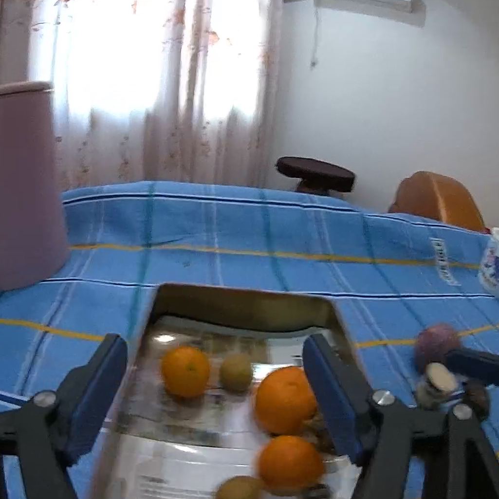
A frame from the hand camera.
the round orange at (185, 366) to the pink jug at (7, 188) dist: 23.4 centimetres
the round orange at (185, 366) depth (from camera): 17.4 centimetres
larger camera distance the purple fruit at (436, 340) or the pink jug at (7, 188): the pink jug
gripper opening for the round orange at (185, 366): 3.1 centimetres
